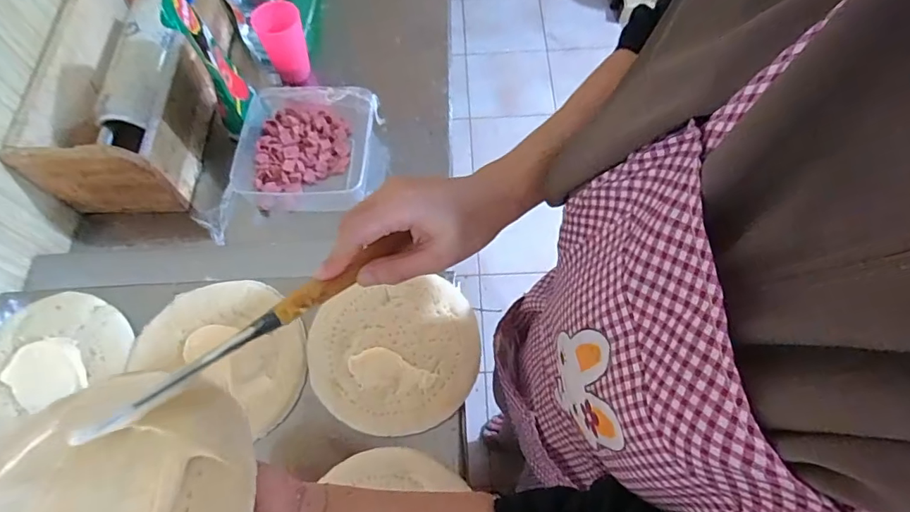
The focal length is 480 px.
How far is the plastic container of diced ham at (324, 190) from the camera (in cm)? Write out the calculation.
Edges: (233, 158), (388, 158)
Real size ≈ 24.4 cm
Size in pixels = 388 - 233 = 155 px
Distance = focal length · real size / size in pixels = 480 · 24.4 / 155 = 75.6 cm
